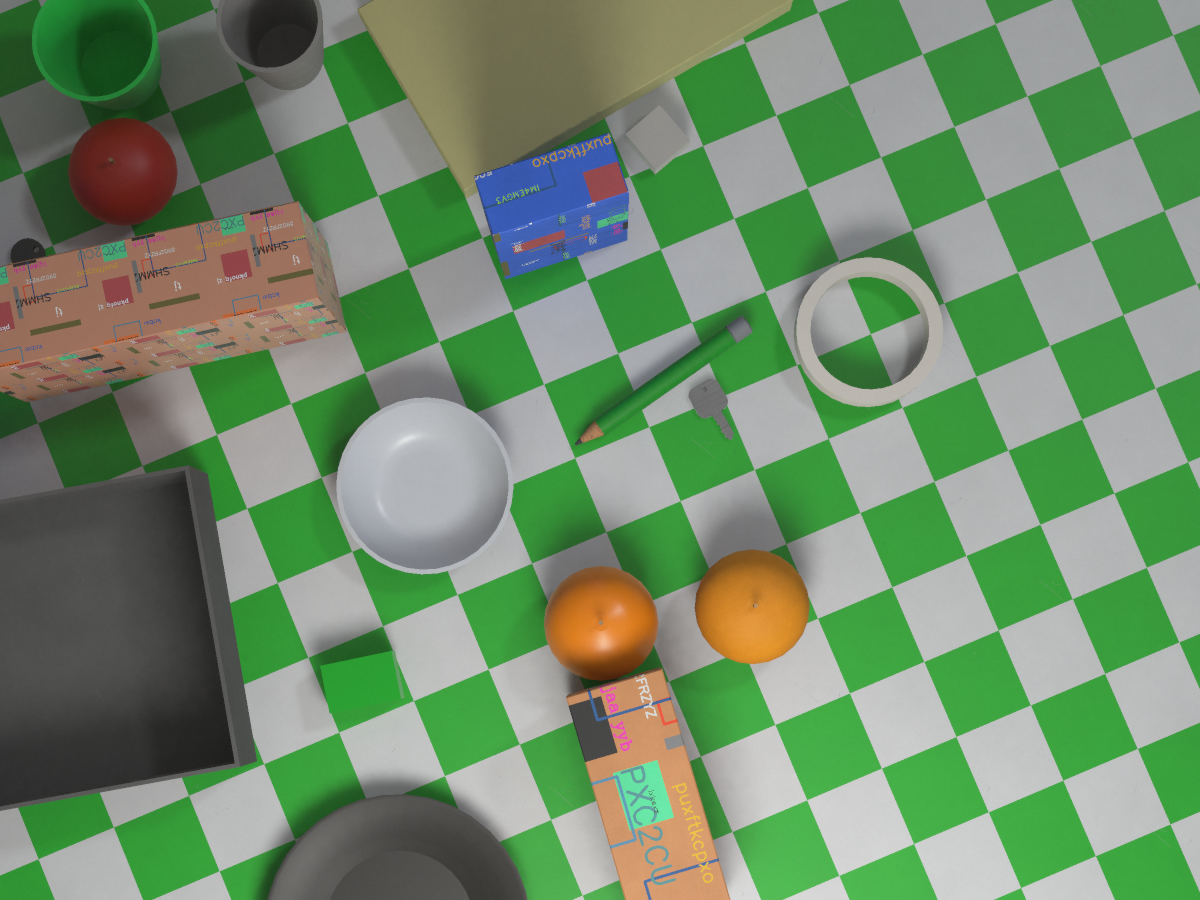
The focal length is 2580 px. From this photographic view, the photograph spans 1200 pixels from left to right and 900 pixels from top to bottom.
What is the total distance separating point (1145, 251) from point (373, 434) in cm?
51.5

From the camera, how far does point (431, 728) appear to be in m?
1.658

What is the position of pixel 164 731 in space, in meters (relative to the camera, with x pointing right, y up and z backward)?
(-0.279, -0.180, -1.655)

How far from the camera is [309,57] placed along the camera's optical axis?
1603 mm

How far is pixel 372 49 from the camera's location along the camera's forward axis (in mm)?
1691

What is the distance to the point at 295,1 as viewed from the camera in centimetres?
164.1

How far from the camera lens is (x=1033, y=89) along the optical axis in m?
1.687

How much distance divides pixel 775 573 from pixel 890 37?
36.6 cm

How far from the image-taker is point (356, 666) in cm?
163.4

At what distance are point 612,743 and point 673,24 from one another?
463mm

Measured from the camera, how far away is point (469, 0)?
166.3cm

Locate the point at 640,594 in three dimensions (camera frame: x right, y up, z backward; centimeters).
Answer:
(2.5, -9.0, -161.2)

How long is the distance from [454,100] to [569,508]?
27.3 cm

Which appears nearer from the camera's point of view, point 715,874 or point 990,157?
point 715,874

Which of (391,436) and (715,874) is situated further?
(391,436)

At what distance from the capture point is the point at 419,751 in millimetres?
1657
